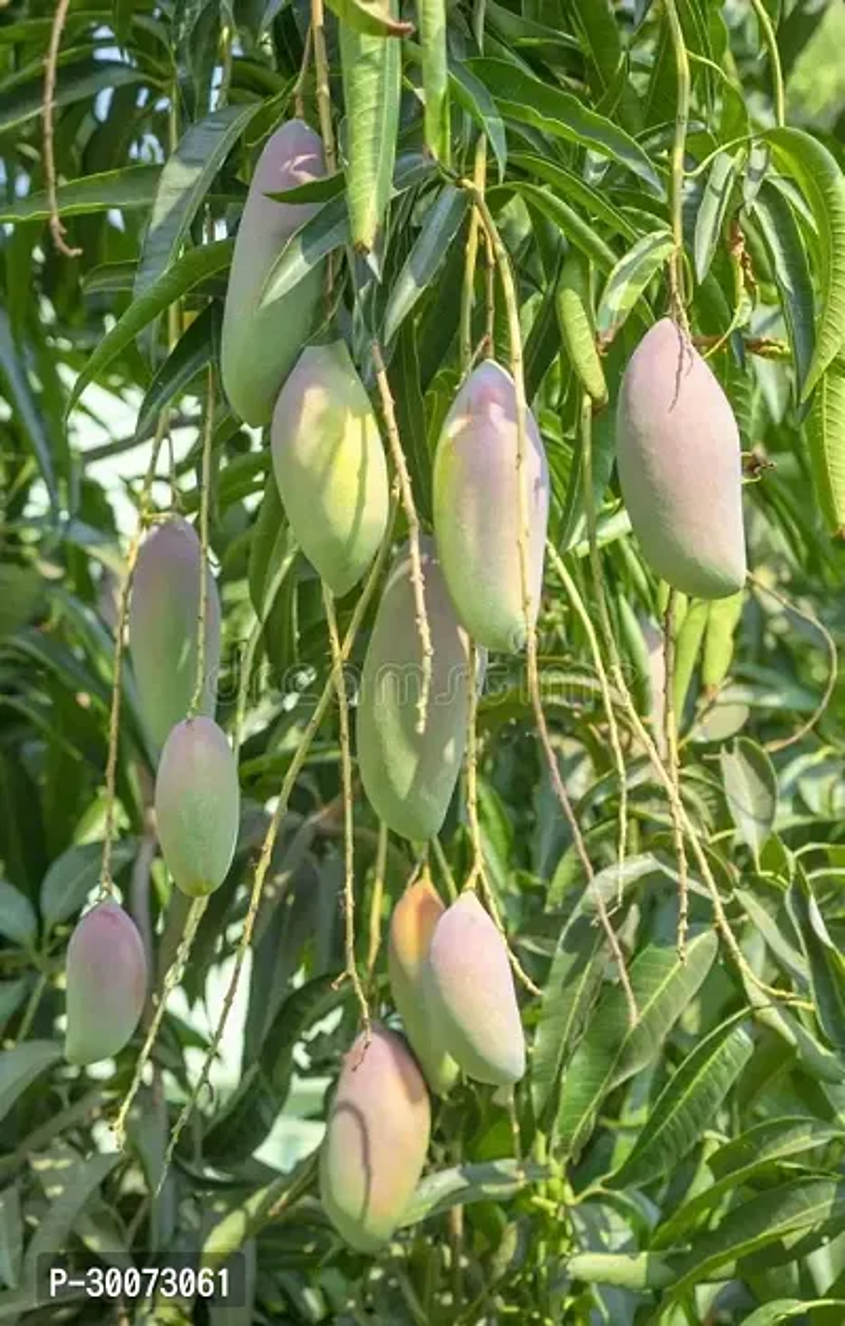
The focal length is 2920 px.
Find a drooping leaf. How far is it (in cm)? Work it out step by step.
Location: (186, 188)
Edge pixels: (136, 296), (229, 106)
Size in the image = √((229 - 136)² + (296 - 106)²) = 212 px
Real size ≈ 9.7 cm
Distance from the camera = focal length · real size / size in the image = 2920 · 9.7 / 212 = 133.6 cm
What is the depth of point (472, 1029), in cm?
128.3
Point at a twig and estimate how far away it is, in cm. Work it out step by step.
Location: (527, 585)
Edge pixels: (470, 180), (634, 1023)
Size in the image = √((634 - 470)² + (1023 - 180)²) = 859 px
Real size ≈ 36.3 cm
Distance from the camera = focal length · real size / size in the image = 2920 · 36.3 / 859 = 123.4 cm
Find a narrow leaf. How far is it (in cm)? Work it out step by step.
Location: (687, 1105)
Edge pixels: (624, 1187), (744, 1023)
Size in the image = √((744 - 624)² + (1187 - 1023)²) = 203 px
Real size ≈ 11.3 cm
Distance from the camera = focal length · real size / size in the image = 2920 · 11.3 / 203 = 162.5 cm
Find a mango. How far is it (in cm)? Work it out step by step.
Location: (250, 269)
Edge pixels: (250, 423), (292, 121)
Size in the image = √((292 - 250)² + (423 - 121)²) = 305 px
Real size ≈ 12.9 cm
Distance from the camera = focal length · real size / size in the image = 2920 · 12.9 / 305 = 123.5 cm
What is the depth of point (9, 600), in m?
2.110
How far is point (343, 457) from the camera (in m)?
1.208
